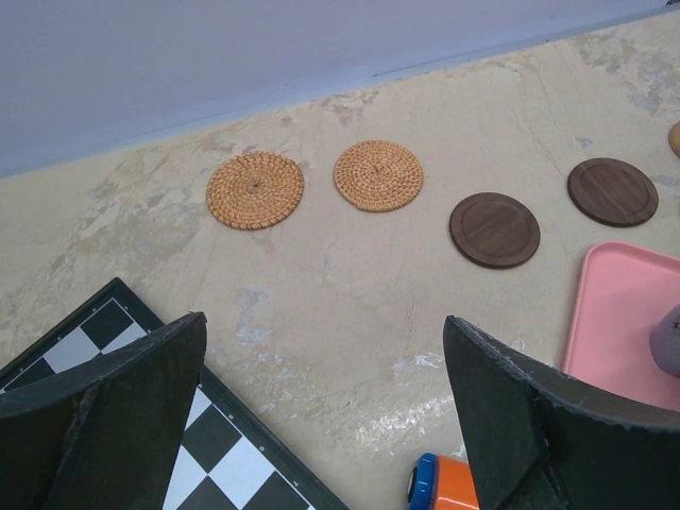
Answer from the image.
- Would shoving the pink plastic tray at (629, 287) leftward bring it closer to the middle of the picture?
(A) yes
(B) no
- A
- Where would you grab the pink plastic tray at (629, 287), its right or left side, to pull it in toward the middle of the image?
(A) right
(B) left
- B
